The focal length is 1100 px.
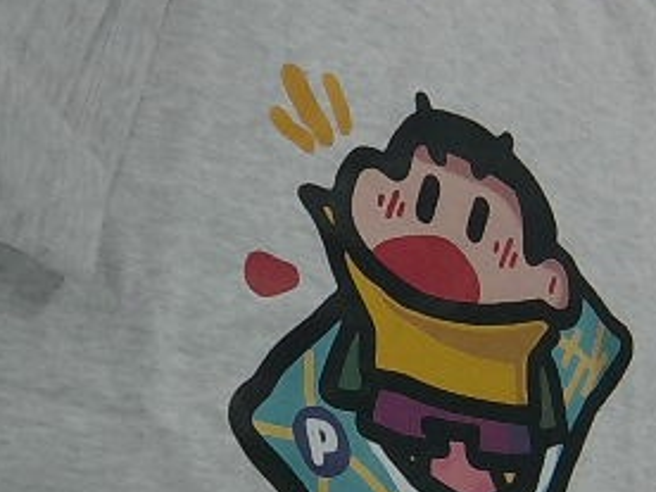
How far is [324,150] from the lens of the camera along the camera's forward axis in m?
0.40

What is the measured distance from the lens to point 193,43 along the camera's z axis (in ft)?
1.20

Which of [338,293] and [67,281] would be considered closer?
[67,281]

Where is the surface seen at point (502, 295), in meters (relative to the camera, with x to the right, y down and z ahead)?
(0.069, 0.020, 0.449)

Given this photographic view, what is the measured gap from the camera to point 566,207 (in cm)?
48.5

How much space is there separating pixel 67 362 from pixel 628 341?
0.902ft

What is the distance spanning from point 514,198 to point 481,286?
0.148ft

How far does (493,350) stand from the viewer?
0.44 metres

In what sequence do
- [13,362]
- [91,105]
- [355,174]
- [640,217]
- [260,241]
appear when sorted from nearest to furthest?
1. [13,362]
2. [91,105]
3. [260,241]
4. [355,174]
5. [640,217]

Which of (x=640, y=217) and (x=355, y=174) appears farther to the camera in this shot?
(x=640, y=217)

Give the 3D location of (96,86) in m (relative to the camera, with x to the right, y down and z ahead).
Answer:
(-0.071, -0.049, 0.339)

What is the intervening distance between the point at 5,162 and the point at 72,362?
0.201 feet

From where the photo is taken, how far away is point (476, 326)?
1.428 feet

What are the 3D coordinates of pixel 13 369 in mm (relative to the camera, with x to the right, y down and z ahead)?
(-89, 35, 306)

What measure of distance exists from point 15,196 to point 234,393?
0.322 ft

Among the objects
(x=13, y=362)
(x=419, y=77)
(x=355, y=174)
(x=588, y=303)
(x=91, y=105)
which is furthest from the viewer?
(x=588, y=303)

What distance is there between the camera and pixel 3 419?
0.30 metres

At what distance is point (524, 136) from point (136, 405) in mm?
222

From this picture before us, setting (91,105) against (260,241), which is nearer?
(91,105)

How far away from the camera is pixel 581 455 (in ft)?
1.52

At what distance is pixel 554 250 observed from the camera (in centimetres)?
47.5

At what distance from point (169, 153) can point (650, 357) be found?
0.850 ft

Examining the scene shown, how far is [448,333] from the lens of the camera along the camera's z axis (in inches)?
16.71
